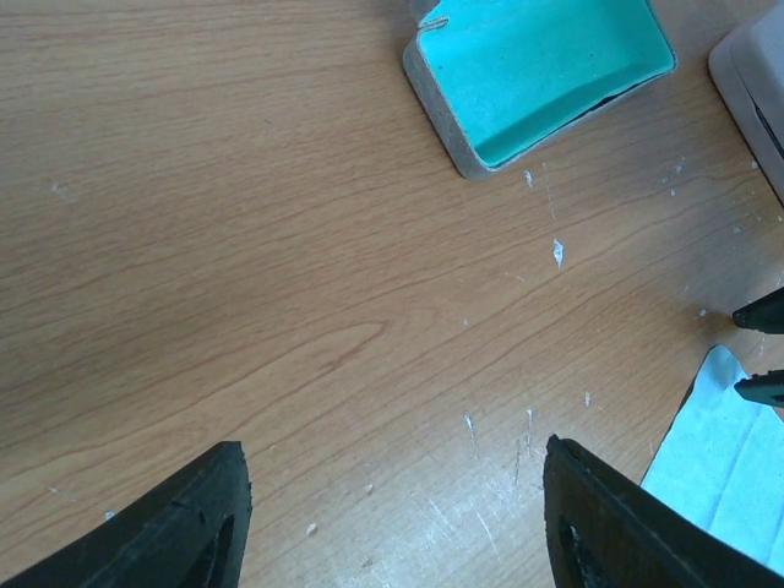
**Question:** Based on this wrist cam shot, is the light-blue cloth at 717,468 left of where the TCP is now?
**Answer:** No

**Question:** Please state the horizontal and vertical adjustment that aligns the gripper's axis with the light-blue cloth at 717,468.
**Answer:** 17.6 cm to the right, 12.1 cm down

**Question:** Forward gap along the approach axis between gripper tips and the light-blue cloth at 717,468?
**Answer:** Around 12.4 cm

